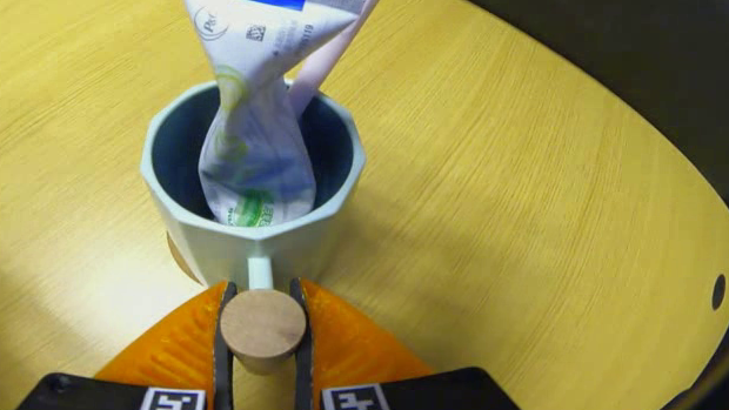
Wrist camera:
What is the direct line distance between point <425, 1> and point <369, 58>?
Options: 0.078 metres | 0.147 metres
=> 0.147 metres
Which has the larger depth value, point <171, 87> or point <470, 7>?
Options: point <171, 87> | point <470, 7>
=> point <470, 7>
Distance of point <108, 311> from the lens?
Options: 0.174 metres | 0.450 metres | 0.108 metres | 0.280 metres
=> 0.174 metres
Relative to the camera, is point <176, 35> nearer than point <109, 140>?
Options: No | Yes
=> No
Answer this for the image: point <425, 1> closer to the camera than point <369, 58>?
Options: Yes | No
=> No
